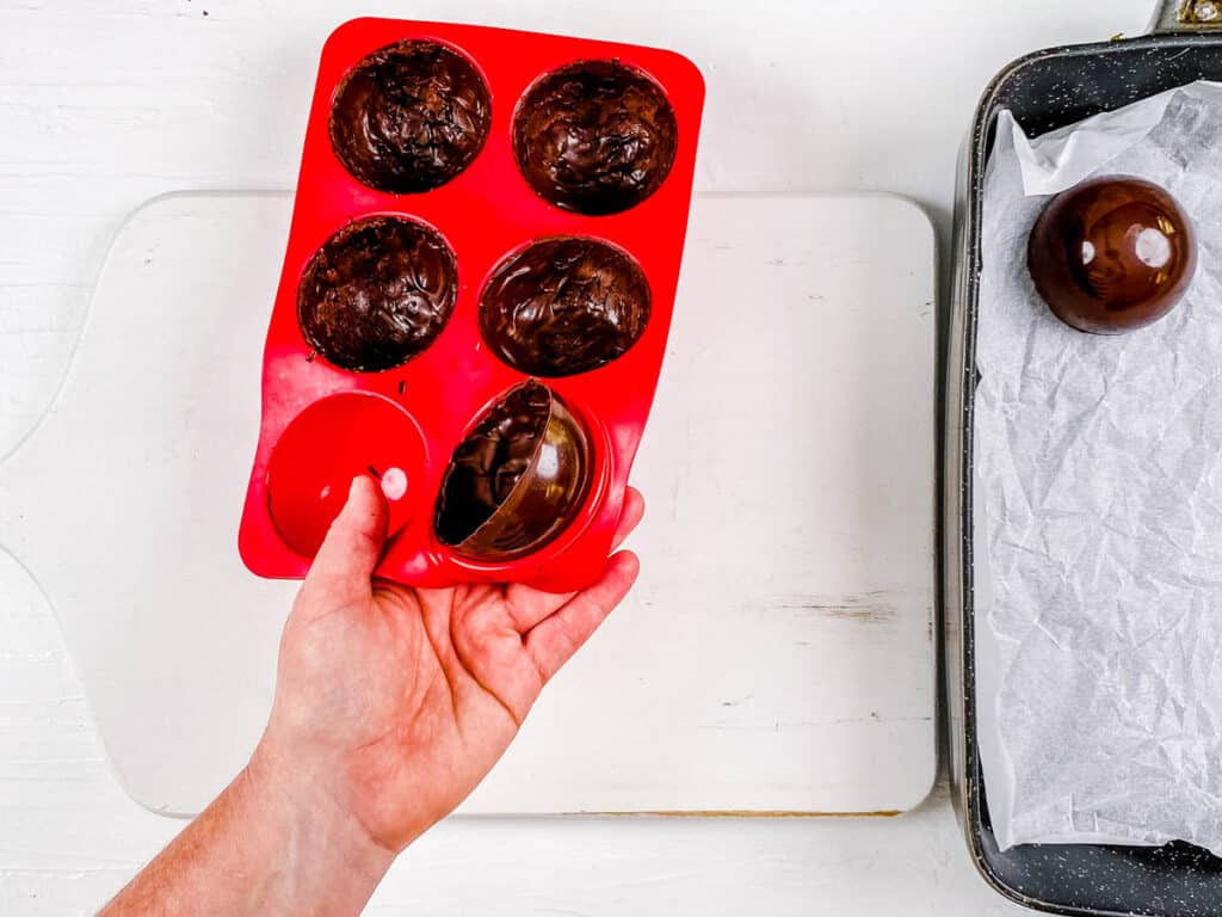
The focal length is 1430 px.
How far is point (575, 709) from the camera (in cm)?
65.9
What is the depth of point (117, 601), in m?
0.676
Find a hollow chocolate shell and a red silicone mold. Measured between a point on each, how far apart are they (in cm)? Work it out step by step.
Hollow chocolate shell: at (514, 478), depth ≈ 58.6 cm
Red silicone mold: at (458, 361), depth ≈ 61.2 cm
Offset in the image plane ≈ 5.6 cm
Depth offset = 61.2 − 58.6 = 2.6 cm
Straight-line distance = √(offset in the image plane² + depth offset²) = √(5.6² + 2.6²) = 6.2 cm
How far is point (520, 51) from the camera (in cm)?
62.3
